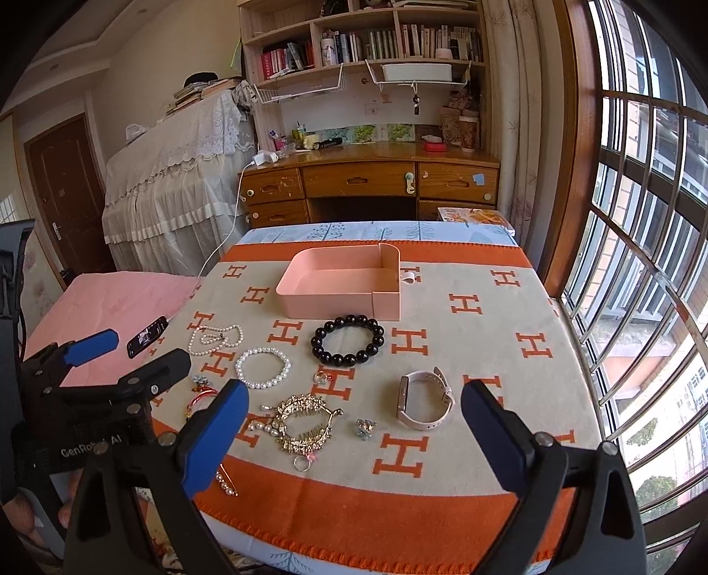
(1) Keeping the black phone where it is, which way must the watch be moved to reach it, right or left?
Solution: left
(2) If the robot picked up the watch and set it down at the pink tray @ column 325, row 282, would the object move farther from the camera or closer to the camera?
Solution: farther
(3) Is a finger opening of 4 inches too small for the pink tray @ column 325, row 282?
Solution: yep
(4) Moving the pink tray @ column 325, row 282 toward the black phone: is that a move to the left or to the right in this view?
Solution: left
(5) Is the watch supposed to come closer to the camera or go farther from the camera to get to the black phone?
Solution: farther
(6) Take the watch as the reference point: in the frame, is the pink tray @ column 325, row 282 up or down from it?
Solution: up
